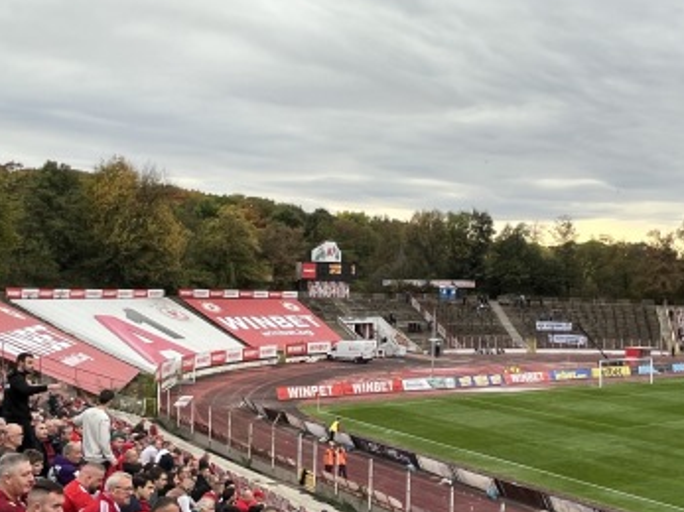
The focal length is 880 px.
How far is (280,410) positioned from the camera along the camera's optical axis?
44.5 metres

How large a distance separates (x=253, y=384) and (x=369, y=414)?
1190 centimetres

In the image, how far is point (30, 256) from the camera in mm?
80032

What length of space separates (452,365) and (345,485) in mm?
43198

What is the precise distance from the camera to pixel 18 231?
79876mm

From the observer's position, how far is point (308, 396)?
51.2 meters

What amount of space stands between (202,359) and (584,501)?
119 feet

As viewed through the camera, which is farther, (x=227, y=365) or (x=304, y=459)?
(x=227, y=365)

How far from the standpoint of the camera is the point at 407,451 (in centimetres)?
3429

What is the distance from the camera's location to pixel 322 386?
5184 centimetres

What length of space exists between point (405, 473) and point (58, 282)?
55280mm

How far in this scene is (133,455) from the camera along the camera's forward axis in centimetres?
1557

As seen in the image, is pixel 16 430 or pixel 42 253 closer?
pixel 16 430

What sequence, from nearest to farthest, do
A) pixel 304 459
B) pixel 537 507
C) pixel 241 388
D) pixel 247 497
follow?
1. pixel 247 497
2. pixel 537 507
3. pixel 304 459
4. pixel 241 388

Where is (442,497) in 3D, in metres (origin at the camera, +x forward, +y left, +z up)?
(29.65, -3.43, -8.24)

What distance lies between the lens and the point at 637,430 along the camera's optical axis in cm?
4107

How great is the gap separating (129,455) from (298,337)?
196ft

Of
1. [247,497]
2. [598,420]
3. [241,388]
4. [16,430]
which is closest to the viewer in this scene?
[16,430]

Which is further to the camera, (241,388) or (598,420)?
(241,388)

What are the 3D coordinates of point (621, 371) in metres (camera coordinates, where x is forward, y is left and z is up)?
(62.47, -20.40, -8.43)

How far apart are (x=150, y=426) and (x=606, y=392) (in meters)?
31.4

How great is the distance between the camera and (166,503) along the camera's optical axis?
7.57m

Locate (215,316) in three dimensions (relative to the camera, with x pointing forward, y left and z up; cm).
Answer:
(7382, 1038, -502)
